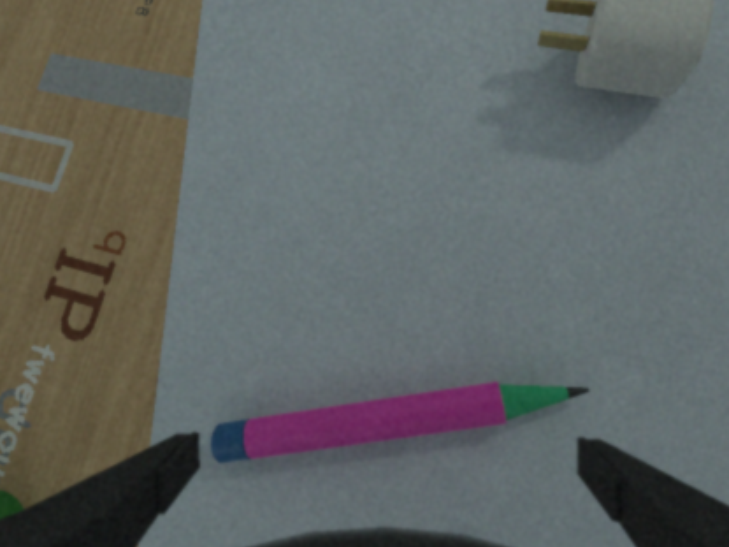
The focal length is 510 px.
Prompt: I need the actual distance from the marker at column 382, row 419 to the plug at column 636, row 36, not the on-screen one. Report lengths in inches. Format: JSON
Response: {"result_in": 5.6}

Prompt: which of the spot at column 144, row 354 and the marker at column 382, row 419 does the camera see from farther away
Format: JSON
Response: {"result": "spot at column 144, row 354"}

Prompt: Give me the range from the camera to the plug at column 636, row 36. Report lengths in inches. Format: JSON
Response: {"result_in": 5.8}

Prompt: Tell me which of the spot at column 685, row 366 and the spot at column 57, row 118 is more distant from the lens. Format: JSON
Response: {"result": "spot at column 57, row 118"}

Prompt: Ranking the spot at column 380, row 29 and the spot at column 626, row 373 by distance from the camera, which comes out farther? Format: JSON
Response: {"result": "spot at column 380, row 29"}

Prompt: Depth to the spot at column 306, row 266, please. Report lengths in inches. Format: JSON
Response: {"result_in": 7.7}

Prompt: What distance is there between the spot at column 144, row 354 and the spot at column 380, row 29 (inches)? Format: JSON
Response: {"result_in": 6.3}

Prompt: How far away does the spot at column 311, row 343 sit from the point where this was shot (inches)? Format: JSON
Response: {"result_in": 7.5}

